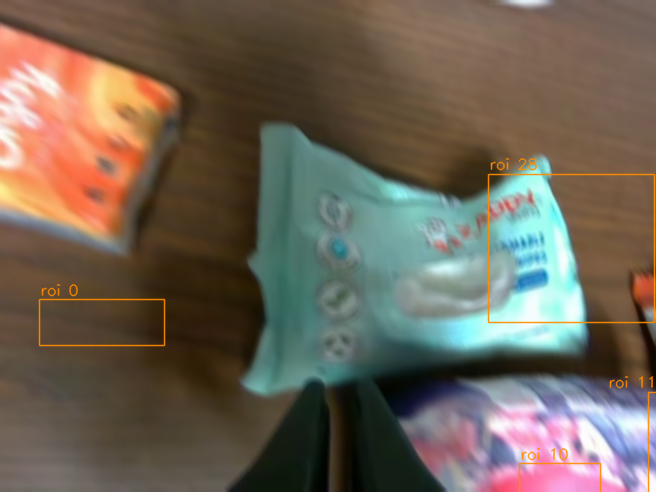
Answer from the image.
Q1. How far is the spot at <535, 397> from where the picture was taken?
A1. 0.120 m.

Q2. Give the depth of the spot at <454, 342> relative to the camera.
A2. 0.136 m.

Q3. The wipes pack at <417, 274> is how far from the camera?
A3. 0.134 m.

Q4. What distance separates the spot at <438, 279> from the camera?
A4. 0.135 m.

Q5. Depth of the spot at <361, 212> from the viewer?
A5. 0.137 m.

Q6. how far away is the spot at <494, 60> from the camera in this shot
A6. 0.204 m.

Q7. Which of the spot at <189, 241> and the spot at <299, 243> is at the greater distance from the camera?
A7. The spot at <189, 241>.

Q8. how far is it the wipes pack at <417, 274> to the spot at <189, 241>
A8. 0.077 m.

